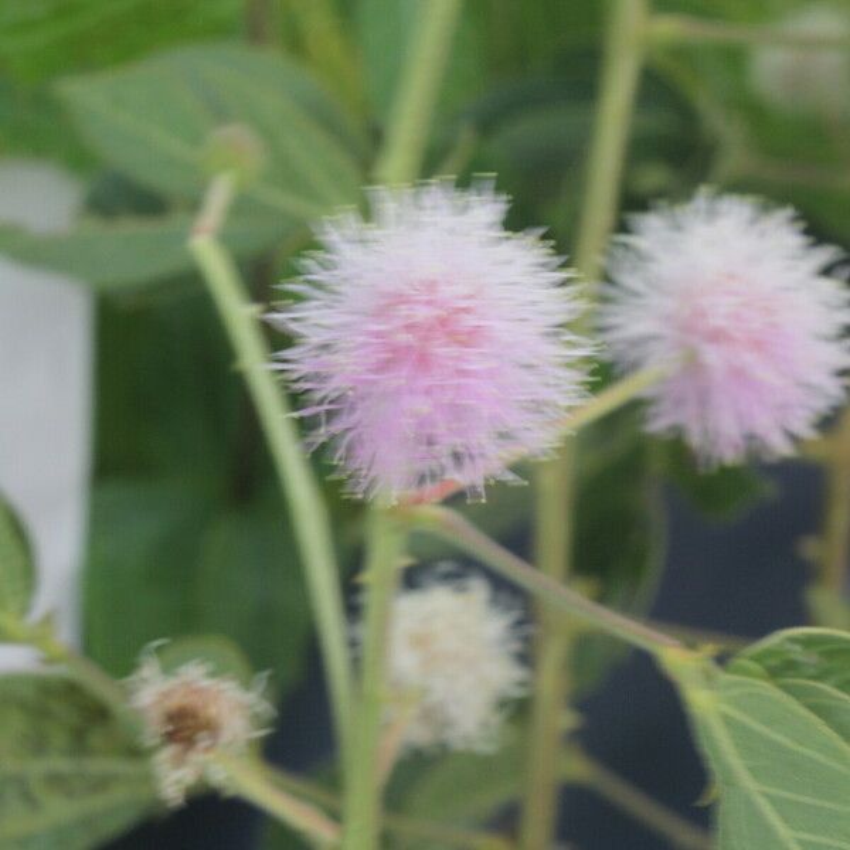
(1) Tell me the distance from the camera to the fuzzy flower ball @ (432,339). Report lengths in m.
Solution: About 0.120 m.
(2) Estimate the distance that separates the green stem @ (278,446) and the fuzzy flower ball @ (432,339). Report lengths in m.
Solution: About 0.020 m.
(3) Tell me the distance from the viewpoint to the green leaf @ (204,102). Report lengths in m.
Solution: About 0.176 m.
